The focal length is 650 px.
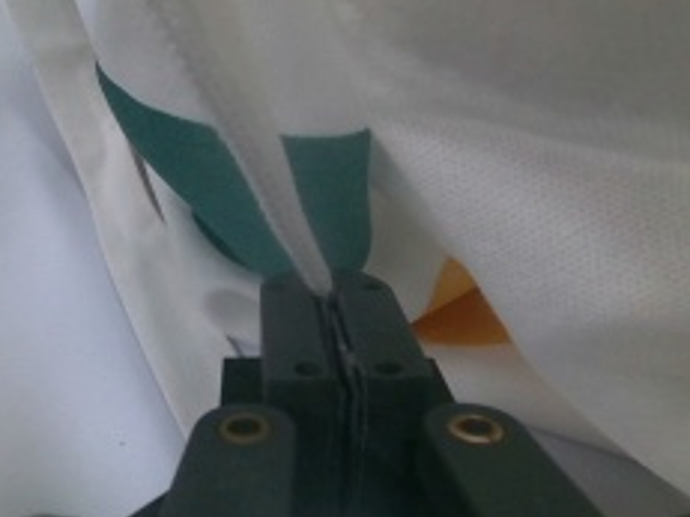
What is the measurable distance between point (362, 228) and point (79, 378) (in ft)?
0.36

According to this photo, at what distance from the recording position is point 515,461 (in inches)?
2.63

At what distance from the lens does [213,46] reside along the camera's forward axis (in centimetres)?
9.6

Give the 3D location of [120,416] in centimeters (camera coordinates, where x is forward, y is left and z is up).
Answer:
(17.4, 6.3, -4.4)

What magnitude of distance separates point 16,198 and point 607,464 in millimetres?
213

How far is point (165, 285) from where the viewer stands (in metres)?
0.19

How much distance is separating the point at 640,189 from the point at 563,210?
0.01m

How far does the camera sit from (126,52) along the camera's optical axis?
110mm

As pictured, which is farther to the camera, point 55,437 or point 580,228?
point 55,437

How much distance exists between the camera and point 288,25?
99 millimetres

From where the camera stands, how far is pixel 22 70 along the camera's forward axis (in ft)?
0.95

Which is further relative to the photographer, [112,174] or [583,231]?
[112,174]

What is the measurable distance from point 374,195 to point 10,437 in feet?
0.42

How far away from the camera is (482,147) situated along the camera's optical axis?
0.10 metres

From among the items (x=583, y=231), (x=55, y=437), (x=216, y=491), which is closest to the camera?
(x=216, y=491)

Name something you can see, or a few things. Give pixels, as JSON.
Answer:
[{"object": "tote bag", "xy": [589, 121]}]

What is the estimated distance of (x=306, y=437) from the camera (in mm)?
80

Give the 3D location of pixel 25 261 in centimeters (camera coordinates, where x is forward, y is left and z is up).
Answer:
(21.3, 11.1, -0.1)
